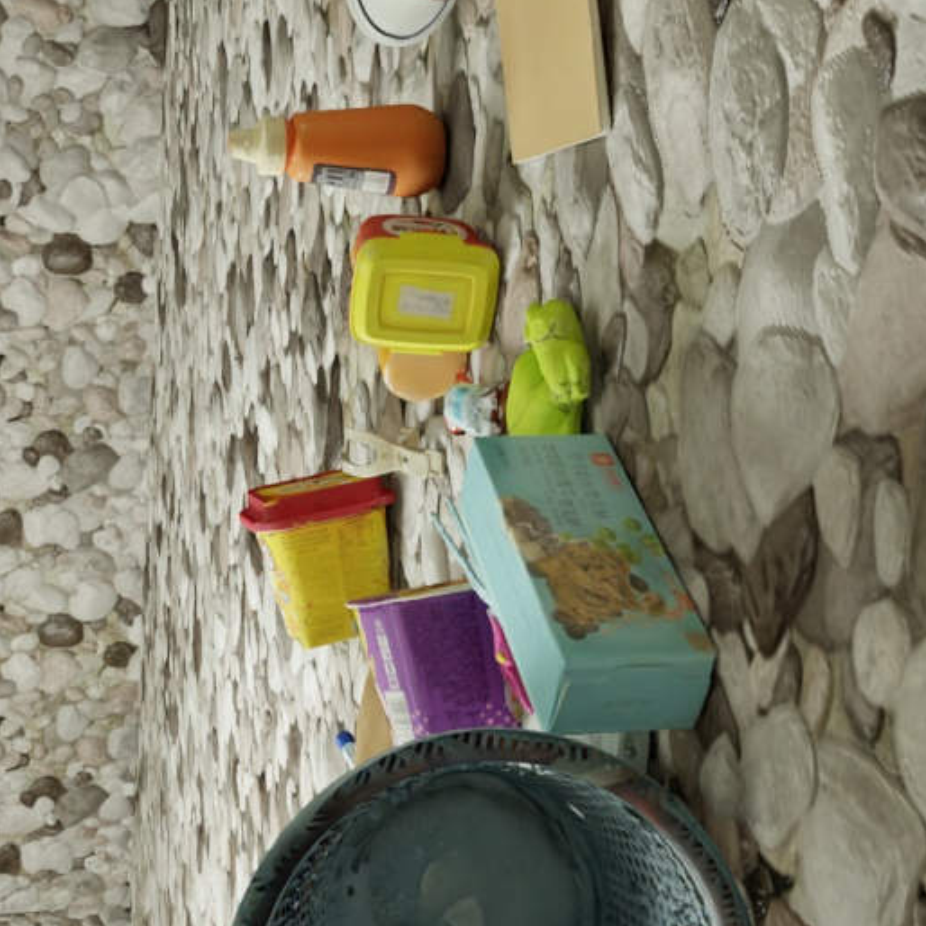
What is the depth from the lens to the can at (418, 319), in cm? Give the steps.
Edge pixels: (418, 215), (418, 402)
Actual span across the view ≈ 12.9 cm
Apparent span = 402 - 215 = 187 px
Focal length ≈ 1650 px
Distance from the camera = focal length · actual span / apparent span = 1650 · 12.9 / 187 = 113.8 cm
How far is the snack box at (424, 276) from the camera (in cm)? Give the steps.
Edge pixels: (350, 285), (499, 285)
Actual span across the view ≈ 9.6 cm
Apparent span = 499 - 350 = 149 px
Distance from the camera = focal length · actual span / apparent span = 1650 · 9.6 / 149 = 106.3 cm
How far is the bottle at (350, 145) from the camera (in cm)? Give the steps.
Edge pixels: (226, 149), (447, 149)
Actual span across the view ≈ 15.4 cm
Apparent span = 447 - 226 = 221 px
Distance from the camera = focal length · actual span / apparent span = 1650 · 15.4 / 221 = 115.0 cm
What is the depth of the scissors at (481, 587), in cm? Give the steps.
Edge pixels: (438, 496), (531, 725)
Actual span across the view ≈ 13.1 cm
Apparent span = √((531 - 438)² + (725 - 496)²) = 247 px
Distance from the camera = focal length · actual span / apparent span = 1650 · 13.1 / 247 = 87.5 cm
